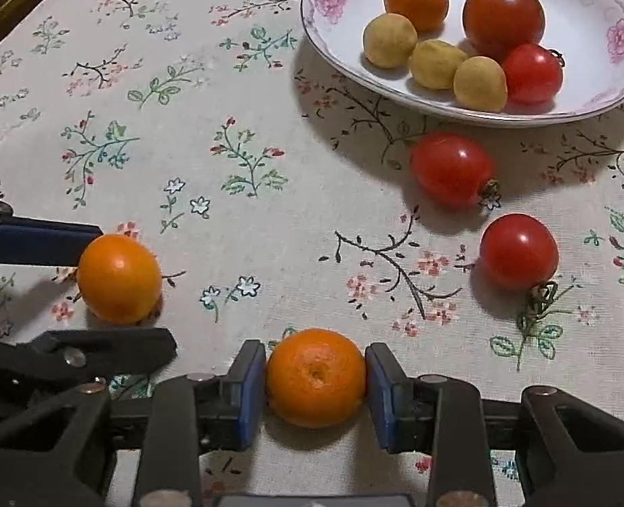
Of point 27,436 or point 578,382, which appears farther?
point 578,382

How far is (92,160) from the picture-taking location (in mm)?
240

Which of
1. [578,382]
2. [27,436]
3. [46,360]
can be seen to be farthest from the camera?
[578,382]

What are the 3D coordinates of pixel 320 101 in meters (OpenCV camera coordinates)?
(0.004, -0.077, 0.247)

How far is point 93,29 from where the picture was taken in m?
0.32

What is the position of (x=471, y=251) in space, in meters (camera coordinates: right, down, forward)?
(0.063, -0.001, 0.192)

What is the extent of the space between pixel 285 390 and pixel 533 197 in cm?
13.5

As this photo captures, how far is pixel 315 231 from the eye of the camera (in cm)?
20.6

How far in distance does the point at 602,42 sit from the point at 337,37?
149 mm

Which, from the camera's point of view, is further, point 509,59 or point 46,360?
point 509,59

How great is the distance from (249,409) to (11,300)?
159mm

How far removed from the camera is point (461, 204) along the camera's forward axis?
19.1cm

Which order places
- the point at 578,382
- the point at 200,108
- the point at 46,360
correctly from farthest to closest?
the point at 200,108 → the point at 578,382 → the point at 46,360

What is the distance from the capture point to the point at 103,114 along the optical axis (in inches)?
9.99

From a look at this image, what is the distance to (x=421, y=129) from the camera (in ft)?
0.75

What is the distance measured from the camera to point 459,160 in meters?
0.19

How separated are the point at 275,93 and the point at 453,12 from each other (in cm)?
11.8

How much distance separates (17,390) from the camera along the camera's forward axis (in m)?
0.11

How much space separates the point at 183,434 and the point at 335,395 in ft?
0.22

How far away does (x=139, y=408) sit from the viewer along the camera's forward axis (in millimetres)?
91

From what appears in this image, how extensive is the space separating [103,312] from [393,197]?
12.7 centimetres

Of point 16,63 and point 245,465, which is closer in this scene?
point 245,465

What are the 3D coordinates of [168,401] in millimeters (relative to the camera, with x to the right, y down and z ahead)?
(-27, 27, 88)
